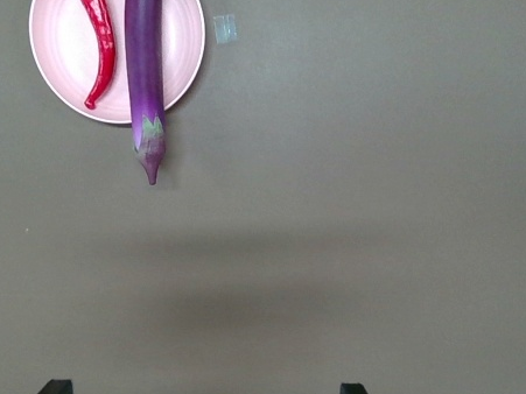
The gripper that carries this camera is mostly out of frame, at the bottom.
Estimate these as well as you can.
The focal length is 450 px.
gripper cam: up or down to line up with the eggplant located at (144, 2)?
up

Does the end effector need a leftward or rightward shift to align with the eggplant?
left

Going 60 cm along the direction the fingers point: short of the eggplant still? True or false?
False

